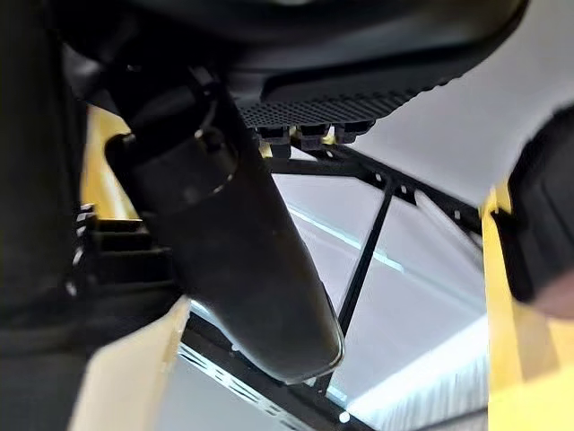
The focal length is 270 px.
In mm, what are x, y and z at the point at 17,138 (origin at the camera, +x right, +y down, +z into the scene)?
(-42, -13, 42)

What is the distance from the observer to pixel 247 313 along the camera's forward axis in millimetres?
73

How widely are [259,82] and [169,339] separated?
0.063m

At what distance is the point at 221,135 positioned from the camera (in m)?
0.052

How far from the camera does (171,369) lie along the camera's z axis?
6.7 cm

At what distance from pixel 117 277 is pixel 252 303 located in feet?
0.105

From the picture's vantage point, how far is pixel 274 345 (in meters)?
0.082

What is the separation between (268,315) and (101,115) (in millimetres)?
107

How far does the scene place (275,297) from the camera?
71 millimetres

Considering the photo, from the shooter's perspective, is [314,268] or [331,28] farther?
[314,268]

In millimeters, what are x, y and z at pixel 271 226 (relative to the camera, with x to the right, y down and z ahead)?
(-3, 1, 61)

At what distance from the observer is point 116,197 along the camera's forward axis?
17.4 centimetres

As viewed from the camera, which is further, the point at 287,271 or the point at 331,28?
the point at 287,271

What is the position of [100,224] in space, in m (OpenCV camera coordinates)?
(-0.046, 0.000, 0.068)

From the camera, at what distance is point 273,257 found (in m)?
0.064

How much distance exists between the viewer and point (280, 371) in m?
0.089

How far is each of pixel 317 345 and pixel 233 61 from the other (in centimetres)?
8.1

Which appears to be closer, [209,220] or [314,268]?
[209,220]

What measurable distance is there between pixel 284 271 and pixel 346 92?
47 millimetres

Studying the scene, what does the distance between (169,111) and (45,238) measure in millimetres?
30

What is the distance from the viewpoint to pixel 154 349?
2.39 inches
